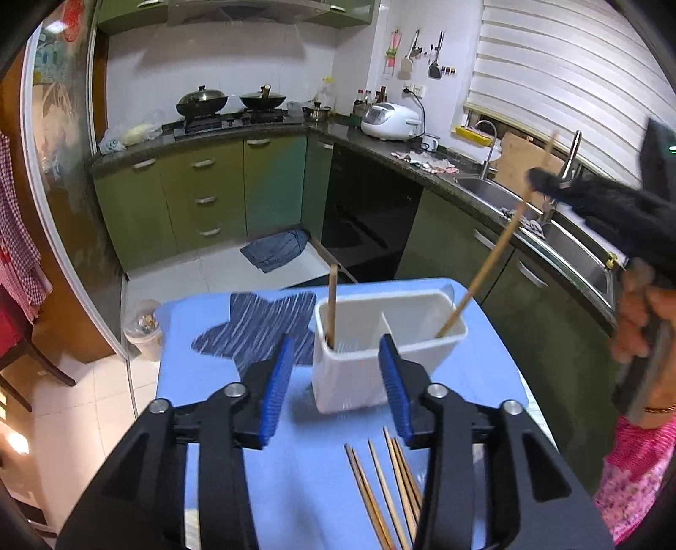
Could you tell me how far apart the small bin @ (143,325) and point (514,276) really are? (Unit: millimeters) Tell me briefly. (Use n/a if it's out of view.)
Somewhere around 1485 millimetres.
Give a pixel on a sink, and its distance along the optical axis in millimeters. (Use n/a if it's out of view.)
(549,228), 752 millimetres
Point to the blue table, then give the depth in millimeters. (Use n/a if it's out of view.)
(220,321), 388 millimetres
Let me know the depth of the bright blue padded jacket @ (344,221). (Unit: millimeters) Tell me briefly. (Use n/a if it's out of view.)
n/a
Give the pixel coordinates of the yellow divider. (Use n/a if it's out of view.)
n/a
